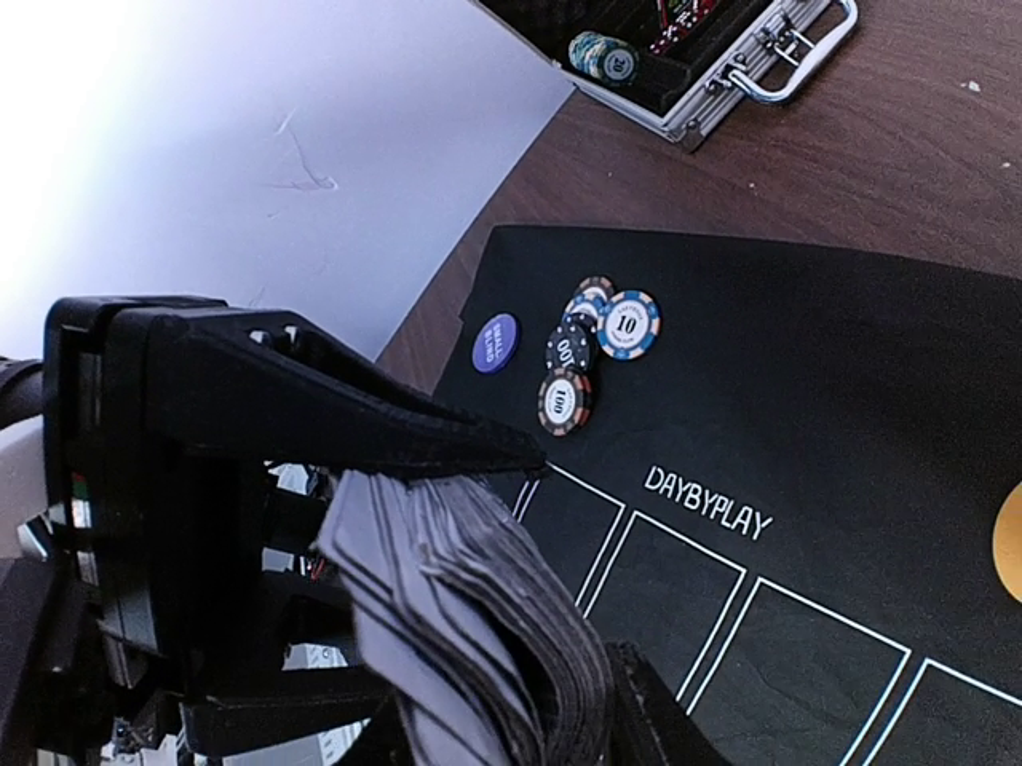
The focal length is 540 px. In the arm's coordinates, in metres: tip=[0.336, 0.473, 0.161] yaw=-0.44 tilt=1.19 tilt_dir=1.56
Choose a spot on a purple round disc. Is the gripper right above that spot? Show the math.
Purple round disc: at (495, 347)
Spot straight below the gripper: (789, 659)
Offset right in the picture ≈ -0.159 m
Offset up in the picture ≈ 0.235 m
Picture right, in the arm's axes = (cos(yaw), sin(yaw)) = (cos(-0.44), sin(-0.44)) = (0.905, -0.426)
Picture up, in the arm's axes = (-sin(yaw), cos(yaw)) = (0.426, 0.905)
Move = offset right × picture right + offset up × picture up = -0.159 × (0.905, -0.426) + 0.235 × (0.426, 0.905) = (-0.044, 0.280) m
Goal = tip + move = (0.336, 0.473) + (-0.044, 0.280) = (0.292, 0.753) m
Length of the move = √((-0.044)² + 0.280²) = 0.283 m
Lined up (within 0.02 m)? 0.283 ≥ 0.02, so no
